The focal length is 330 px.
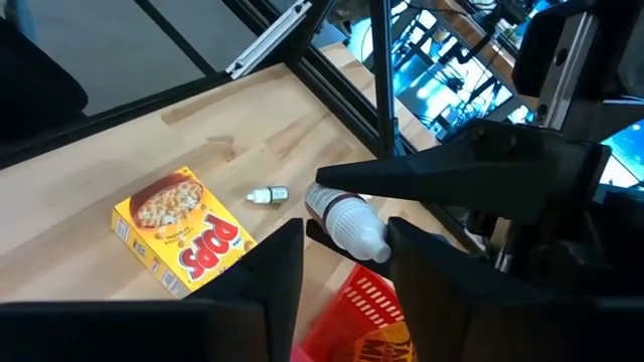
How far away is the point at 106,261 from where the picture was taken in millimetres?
272

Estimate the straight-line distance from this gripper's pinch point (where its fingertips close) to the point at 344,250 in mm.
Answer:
20

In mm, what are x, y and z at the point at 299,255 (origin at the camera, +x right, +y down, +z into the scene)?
(-6, 22, 91)

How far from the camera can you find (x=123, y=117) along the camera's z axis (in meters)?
0.345

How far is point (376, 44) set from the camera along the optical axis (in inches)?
17.25

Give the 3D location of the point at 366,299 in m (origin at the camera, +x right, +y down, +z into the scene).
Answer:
(0.050, 0.129, 0.349)

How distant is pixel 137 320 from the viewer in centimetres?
3.5

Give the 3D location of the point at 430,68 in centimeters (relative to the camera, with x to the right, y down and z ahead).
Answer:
(88.3, -88.0, 262.4)

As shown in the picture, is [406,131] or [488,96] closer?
[406,131]

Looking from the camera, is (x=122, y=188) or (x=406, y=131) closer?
(x=122, y=188)

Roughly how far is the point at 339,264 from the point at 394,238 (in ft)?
0.991

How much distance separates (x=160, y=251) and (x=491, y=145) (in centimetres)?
24.4

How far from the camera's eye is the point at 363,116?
54.5 cm

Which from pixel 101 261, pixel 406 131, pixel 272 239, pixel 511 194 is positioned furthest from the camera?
pixel 406 131

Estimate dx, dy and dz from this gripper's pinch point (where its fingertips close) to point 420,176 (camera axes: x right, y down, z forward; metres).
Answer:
(0.026, -0.019, 0.011)

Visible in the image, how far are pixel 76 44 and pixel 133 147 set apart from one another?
1302 millimetres

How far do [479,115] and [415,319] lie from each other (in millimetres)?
2415

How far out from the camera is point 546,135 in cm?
10.4

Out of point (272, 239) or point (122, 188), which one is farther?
point (122, 188)

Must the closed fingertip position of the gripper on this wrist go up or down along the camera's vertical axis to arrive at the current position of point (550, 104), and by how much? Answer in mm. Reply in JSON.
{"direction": "up", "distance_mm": 46}

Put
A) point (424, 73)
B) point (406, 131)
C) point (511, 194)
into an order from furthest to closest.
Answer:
point (424, 73), point (406, 131), point (511, 194)

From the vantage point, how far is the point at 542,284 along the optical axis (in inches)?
4.49

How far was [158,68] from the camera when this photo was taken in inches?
55.63

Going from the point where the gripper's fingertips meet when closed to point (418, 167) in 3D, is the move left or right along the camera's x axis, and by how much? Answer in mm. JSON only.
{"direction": "right", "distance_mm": 27}

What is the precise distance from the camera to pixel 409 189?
122 millimetres

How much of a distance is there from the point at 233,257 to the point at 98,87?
1266 mm

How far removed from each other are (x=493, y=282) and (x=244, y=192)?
332 millimetres
